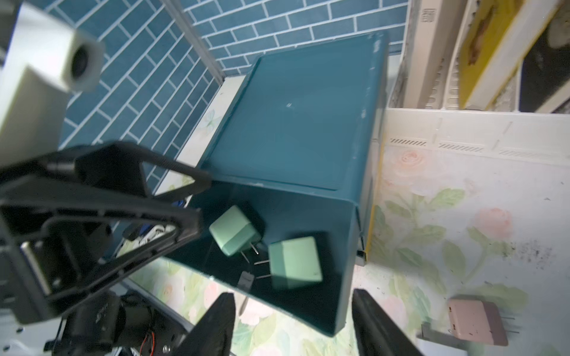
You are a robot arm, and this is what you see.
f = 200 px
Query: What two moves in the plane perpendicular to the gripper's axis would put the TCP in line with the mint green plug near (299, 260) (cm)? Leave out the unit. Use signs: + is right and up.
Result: [1.1, -5.5]
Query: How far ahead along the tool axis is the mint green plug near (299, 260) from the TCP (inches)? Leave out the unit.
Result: 2.9
